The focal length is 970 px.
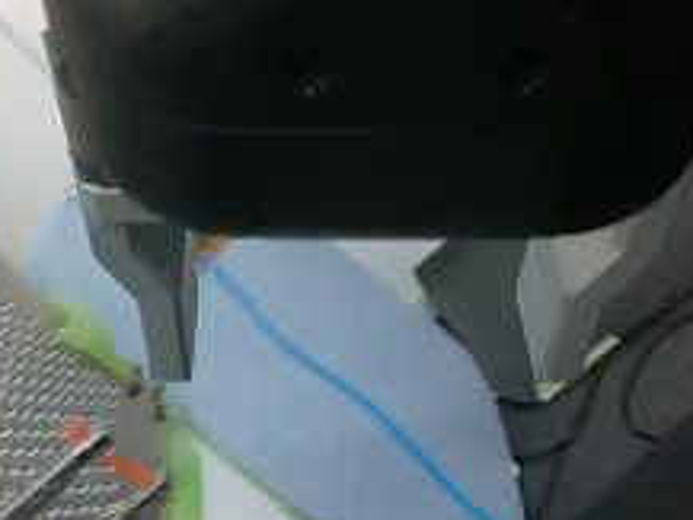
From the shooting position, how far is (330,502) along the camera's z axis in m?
0.904

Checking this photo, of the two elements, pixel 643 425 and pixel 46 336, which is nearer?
pixel 46 336

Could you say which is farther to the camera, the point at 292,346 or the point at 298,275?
the point at 298,275

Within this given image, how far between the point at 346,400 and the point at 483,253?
549 millimetres

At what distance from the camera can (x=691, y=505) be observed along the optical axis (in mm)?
788

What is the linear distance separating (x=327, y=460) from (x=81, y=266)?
305mm

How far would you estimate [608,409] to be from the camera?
3.948 ft

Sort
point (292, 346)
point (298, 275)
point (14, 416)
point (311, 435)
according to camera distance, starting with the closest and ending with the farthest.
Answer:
1. point (14, 416)
2. point (311, 435)
3. point (292, 346)
4. point (298, 275)

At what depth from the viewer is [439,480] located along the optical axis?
3.498 feet

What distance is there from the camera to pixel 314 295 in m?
1.131

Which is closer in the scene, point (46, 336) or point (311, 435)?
point (46, 336)

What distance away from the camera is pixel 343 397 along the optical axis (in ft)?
3.343

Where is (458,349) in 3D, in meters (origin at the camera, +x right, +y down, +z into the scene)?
(0.155, 0.124, 1.350)

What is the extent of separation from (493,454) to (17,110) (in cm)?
71.0

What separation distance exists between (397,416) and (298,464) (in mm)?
228

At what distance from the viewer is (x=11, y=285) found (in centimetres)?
69.7

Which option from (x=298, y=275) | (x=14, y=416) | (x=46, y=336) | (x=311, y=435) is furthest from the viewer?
(x=298, y=275)

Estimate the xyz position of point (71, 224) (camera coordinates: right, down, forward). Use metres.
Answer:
(-0.248, -0.032, 0.868)

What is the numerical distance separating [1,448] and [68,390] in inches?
4.60

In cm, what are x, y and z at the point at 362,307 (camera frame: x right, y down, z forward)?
(2.0, 5.9, 120.2)

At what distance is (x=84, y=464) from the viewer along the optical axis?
274 mm

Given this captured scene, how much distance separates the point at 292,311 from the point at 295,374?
0.109m

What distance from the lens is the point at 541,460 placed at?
3.997 feet
